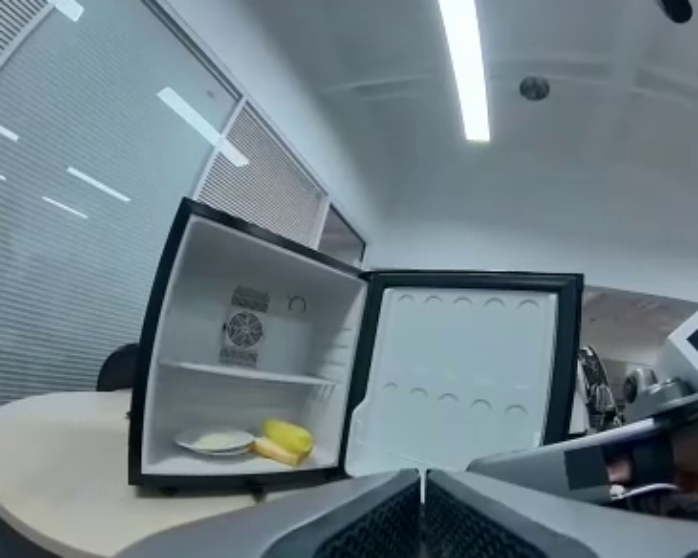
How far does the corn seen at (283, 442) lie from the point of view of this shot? 1.7 feet.
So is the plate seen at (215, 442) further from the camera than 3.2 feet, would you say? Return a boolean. False
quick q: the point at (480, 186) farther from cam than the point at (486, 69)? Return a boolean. True
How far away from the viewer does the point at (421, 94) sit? 8.3 feet.
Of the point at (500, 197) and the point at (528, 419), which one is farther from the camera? The point at (500, 197).
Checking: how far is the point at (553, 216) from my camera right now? 8.4 feet.
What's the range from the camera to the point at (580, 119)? 6.8 feet.
